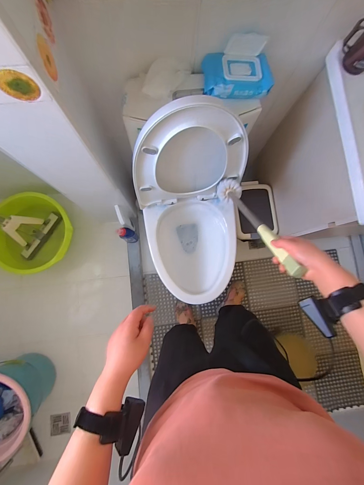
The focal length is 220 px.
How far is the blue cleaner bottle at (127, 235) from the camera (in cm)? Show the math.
Edge pixels: (118, 229), (137, 241)
Actual span ≈ 11.7 cm
Span in pixels = √((137 - 118)² + (241 - 229)²) = 22 px
Depth = focal length · actual span / span in pixels = 220 · 11.7 / 22 = 117.0 cm
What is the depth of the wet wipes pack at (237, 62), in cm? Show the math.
Edge pixels: (201, 67), (270, 67)
Actual span ≈ 16.9 cm
Span in pixels = 270 - 201 = 69 px
Depth = focal length · actual span / span in pixels = 220 · 16.9 / 69 = 53.9 cm
